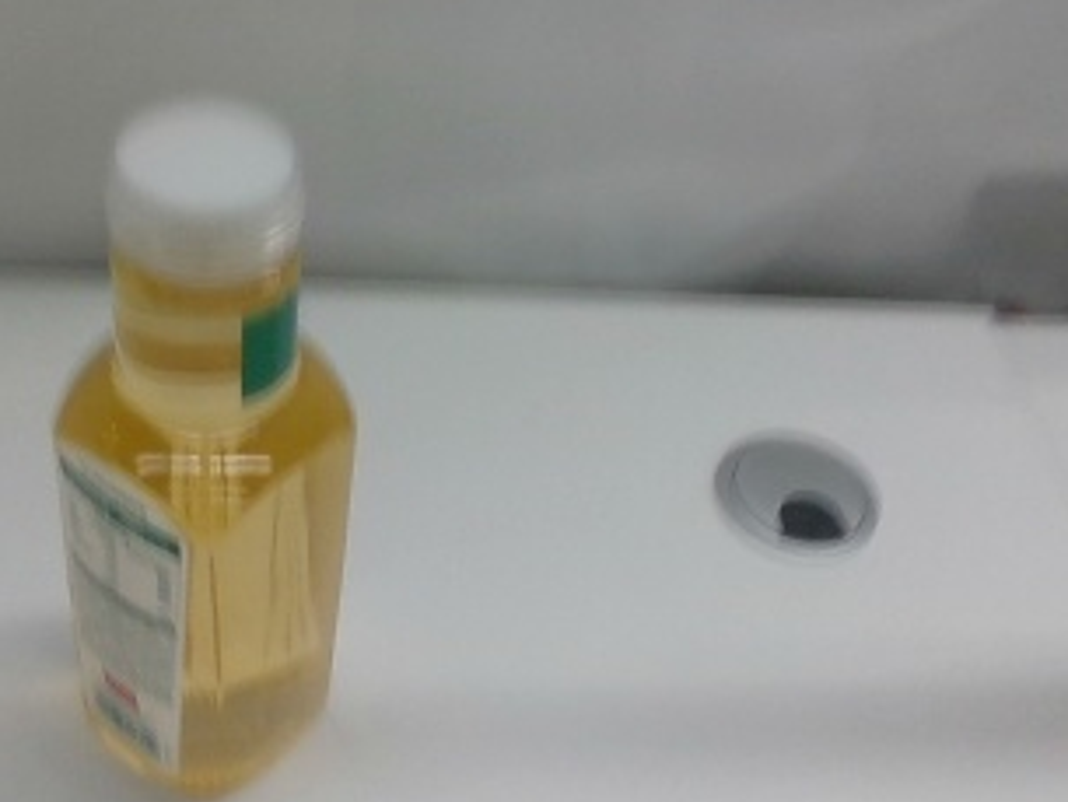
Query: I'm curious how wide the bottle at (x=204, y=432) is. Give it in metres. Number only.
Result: 0.068
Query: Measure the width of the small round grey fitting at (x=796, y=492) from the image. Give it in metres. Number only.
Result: 0.057
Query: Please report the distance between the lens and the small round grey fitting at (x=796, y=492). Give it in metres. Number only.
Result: 0.543
